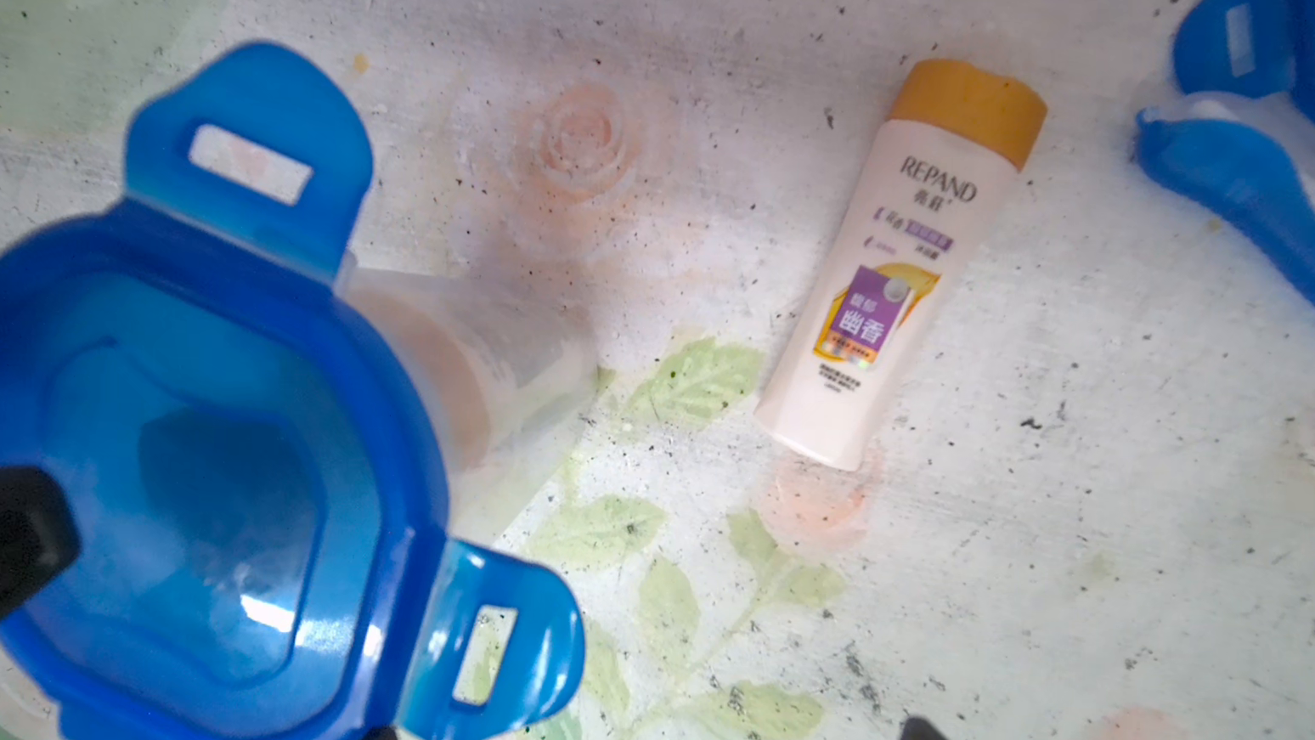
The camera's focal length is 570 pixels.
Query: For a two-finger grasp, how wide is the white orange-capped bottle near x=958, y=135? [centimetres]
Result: Maybe 3.7cm.
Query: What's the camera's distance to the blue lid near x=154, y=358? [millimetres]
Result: Looks like 83mm.
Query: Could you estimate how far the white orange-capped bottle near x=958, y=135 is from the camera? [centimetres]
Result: Its depth is about 16.9cm.
